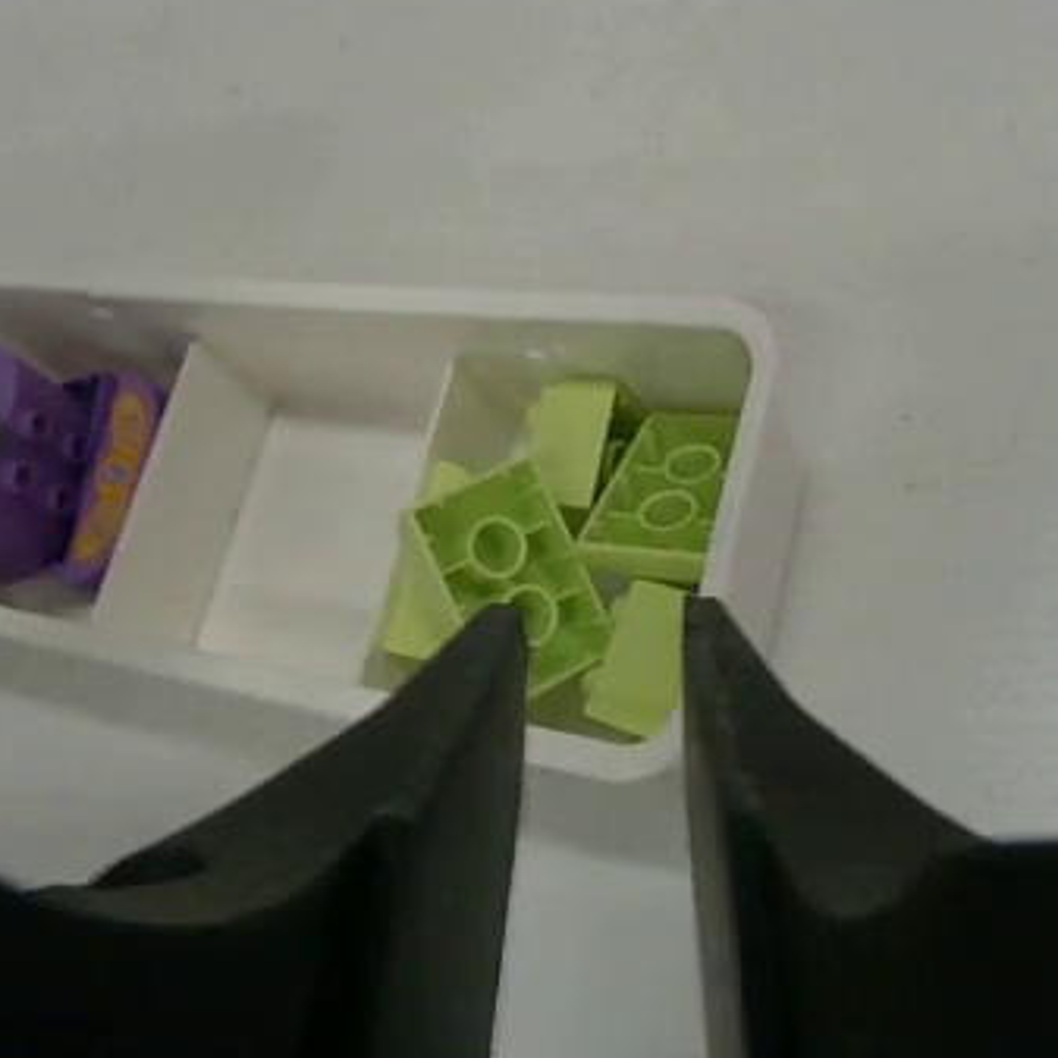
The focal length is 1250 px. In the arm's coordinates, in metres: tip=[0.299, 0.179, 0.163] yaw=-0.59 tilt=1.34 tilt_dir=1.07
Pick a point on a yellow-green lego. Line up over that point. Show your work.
Yellow-green lego: at (651, 522)
Going straight down, the gripper lands at: (880, 819)
Offset right in the image ≈ -0.036 m
Offset up in the image ≈ 0.061 m
Image right, in the arm's axes = (cos(yaw), sin(yaw)) = (cos(-0.59), sin(-0.59)) = (0.831, -0.556)
Image up, in the arm's axes = (-sin(yaw), cos(yaw)) = (0.556, 0.831)
Move = offset right × image right + offset up × image up = -0.036 × (0.831, -0.556) + 0.061 × (0.556, 0.831) = (0.004, 0.071) m
Goal = tip + move = (0.299, 0.179) + (0.004, 0.071) = (0.303, 0.250) m
Distance to move = √(0.004² + 0.071²) = 0.071 m
Lined up before the move (within 0.02 m)? 0.071 ≥ 0.02, so no
